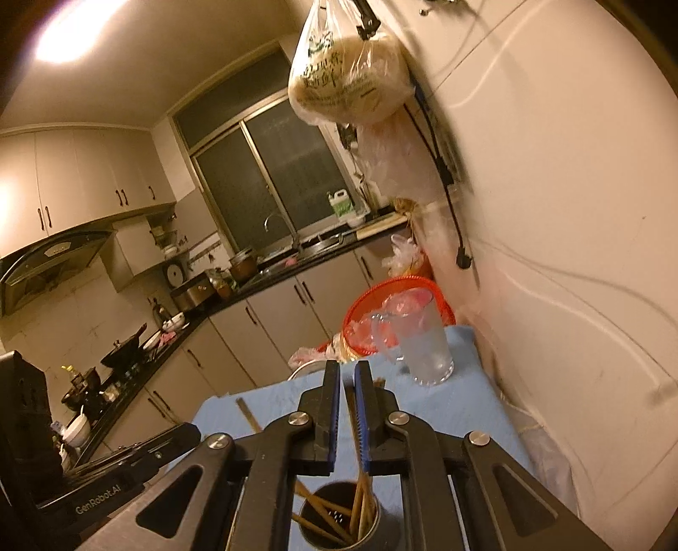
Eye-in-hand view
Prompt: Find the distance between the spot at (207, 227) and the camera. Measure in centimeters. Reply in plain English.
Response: In camera coordinates, the spot at (207, 227) has a depth of 193.5 cm.

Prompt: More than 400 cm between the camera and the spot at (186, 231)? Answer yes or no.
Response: No.

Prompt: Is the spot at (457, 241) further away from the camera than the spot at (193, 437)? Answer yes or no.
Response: Yes.

